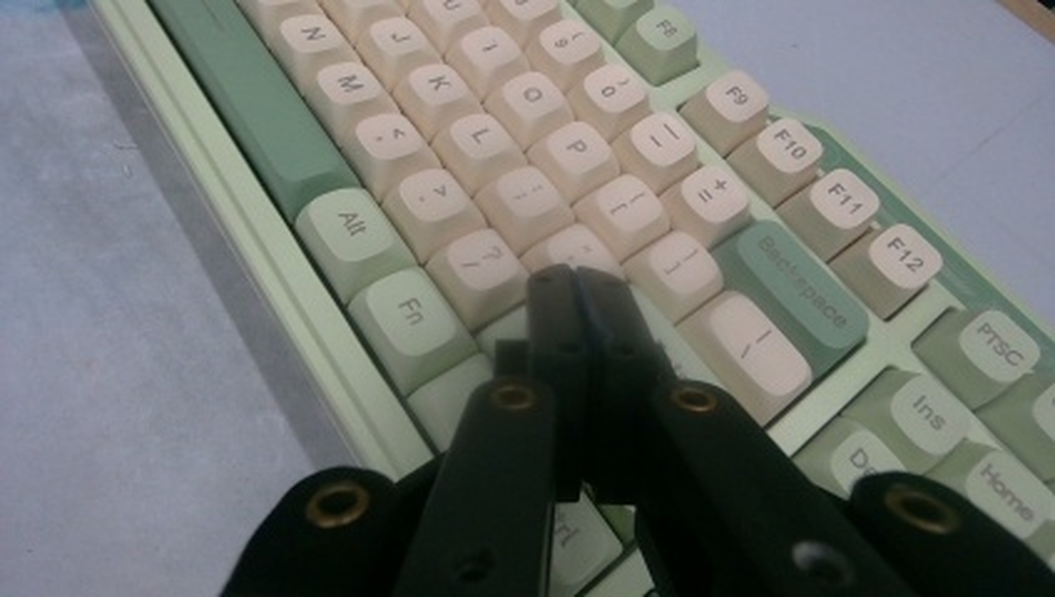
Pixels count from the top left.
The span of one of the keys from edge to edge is 16 millimetres.
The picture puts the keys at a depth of 125 millimetres.
